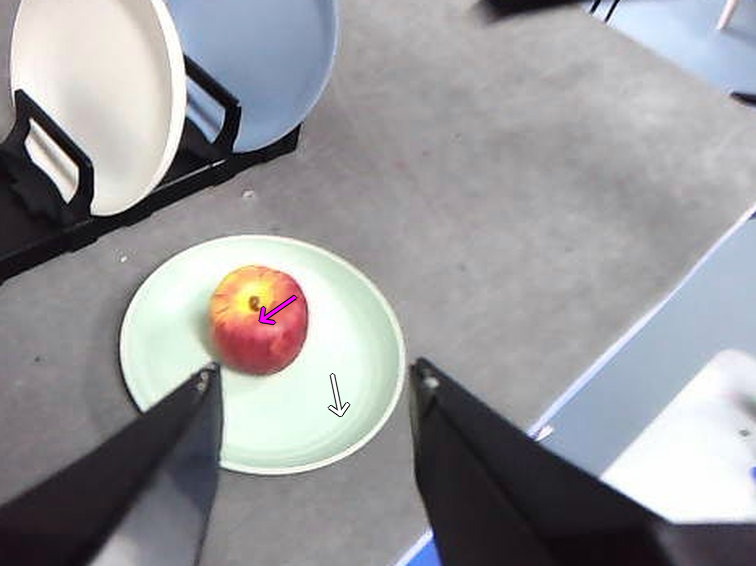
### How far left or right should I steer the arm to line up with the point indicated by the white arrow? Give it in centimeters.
1.5 cm right

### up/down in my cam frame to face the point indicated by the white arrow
down

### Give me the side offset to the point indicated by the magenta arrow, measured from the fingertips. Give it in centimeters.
3.8 cm left

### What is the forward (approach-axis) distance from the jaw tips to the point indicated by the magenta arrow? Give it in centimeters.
33.0 cm

